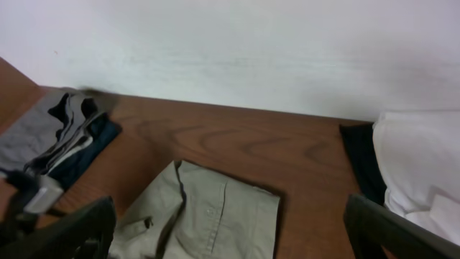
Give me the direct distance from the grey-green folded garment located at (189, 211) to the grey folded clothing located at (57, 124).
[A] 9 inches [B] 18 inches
[B] 18 inches
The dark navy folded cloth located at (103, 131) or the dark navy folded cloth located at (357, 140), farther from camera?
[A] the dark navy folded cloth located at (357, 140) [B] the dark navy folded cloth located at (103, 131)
[B] the dark navy folded cloth located at (103, 131)
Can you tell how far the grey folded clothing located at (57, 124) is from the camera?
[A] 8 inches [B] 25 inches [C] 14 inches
[B] 25 inches
